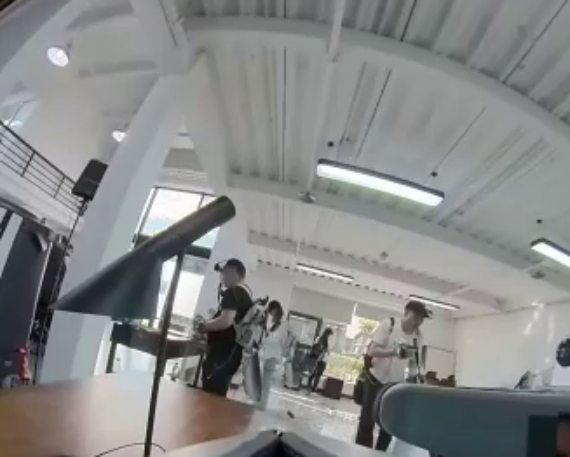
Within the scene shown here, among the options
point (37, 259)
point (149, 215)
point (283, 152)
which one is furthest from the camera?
point (149, 215)

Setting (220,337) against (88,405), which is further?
(220,337)

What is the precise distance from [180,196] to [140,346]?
22.886ft

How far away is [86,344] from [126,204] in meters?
0.84

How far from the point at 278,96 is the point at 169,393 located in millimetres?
2296

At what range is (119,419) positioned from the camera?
0.50 meters

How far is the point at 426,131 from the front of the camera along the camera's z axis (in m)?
2.14

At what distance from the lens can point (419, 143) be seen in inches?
89.68

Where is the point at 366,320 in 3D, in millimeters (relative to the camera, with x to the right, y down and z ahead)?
(1701, 1805, 5009)

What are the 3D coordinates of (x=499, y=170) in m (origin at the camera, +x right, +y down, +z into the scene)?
(1.958, -0.654, 2.150)

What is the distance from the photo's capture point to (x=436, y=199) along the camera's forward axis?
2307 mm

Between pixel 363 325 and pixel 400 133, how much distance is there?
3925 mm

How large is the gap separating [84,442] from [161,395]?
1.619 ft

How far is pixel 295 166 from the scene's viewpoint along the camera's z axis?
306.0cm

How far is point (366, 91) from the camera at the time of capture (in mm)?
2008

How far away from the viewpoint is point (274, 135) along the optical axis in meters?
2.70

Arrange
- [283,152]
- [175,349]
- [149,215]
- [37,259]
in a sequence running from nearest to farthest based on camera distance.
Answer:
[37,259], [175,349], [283,152], [149,215]

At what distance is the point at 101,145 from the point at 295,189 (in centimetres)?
604.1

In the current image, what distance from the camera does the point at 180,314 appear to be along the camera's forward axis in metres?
6.39

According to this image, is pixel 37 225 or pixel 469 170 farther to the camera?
pixel 469 170

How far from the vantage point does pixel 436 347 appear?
15.503 ft

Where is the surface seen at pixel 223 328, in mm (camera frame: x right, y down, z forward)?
(-469, 747, 1858)
